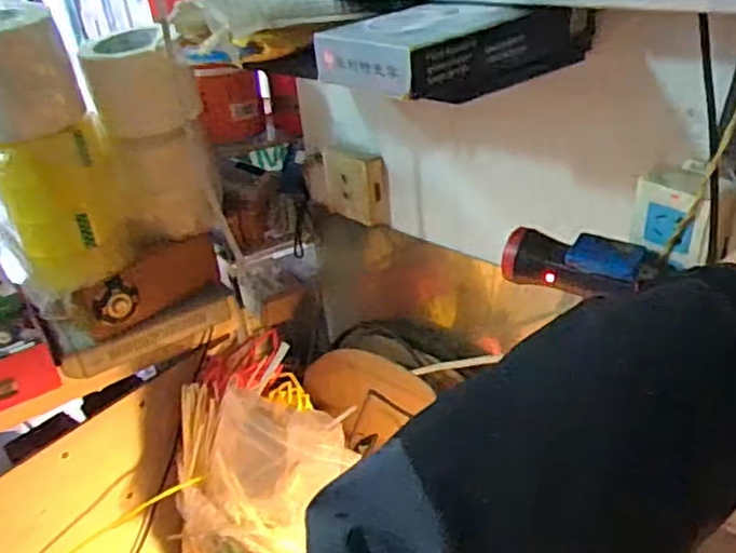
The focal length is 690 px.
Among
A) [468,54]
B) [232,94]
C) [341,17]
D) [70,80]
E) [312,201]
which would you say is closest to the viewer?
[468,54]

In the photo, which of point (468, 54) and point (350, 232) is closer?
point (468, 54)

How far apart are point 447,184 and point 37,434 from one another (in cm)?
60.4

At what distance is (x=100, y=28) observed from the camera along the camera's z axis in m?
2.346

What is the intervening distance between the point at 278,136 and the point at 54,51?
36.6cm

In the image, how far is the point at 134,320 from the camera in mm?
830

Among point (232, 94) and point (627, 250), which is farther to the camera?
point (232, 94)

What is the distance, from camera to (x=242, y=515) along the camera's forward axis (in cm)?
84.8

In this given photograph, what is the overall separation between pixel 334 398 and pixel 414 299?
214 millimetres

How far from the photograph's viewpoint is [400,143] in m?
0.767

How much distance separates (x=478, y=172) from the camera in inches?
27.76

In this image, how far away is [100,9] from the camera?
239.1 cm

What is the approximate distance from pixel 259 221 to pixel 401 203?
0.277m

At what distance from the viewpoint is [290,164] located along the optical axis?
3.441ft

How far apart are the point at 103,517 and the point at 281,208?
0.493 meters

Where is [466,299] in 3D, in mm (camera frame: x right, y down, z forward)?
(155, 36, 1077)

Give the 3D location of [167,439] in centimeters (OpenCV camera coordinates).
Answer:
(-27.6, 22.4, 94.6)

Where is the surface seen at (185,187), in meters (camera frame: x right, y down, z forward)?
(-0.217, -0.106, 0.815)

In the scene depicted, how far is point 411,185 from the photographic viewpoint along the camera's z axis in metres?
0.781

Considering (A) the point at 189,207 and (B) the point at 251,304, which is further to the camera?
(B) the point at 251,304

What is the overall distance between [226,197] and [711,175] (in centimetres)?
60.1

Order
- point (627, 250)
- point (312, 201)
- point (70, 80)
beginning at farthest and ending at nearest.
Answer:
point (312, 201)
point (70, 80)
point (627, 250)

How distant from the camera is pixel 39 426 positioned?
0.862 m
